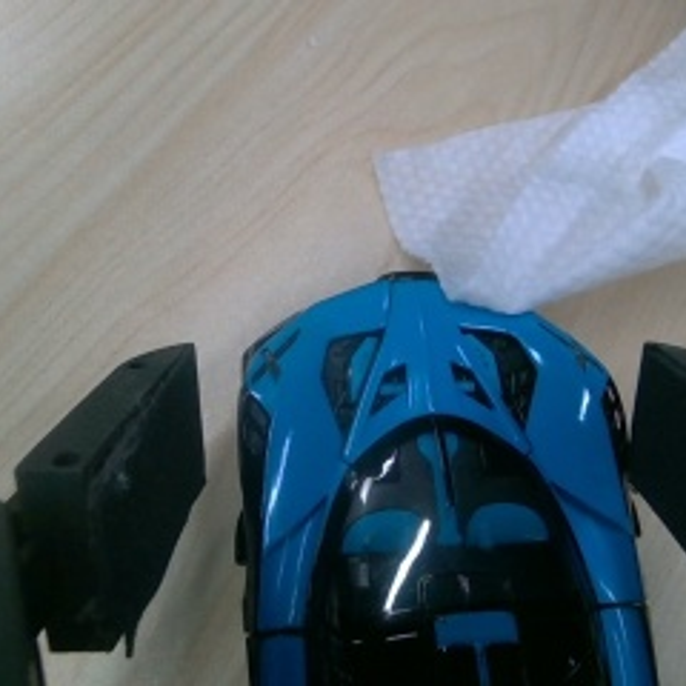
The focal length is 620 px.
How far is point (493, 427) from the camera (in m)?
0.103
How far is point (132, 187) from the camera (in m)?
0.138
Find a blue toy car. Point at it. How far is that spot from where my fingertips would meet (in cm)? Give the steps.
Where the fingertips would meet: pixel (407, 384), depth ~ 11.4 cm
Blue toy car: pixel (435, 527), depth ~ 9.5 cm
Forward = object depth - fingertip depth = 9.5 - 11.4 = -1.9 cm
Right of the fingertips ~ 0.3 cm
Down from the fingertips ~ 2.1 cm
Straight-line distance = sqrt(forward**2 + right**2 + down**2) = sqrt((-1.9)**2 + 0.3**2 + 2.1**2) = 2.8 cm
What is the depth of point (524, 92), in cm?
15.5
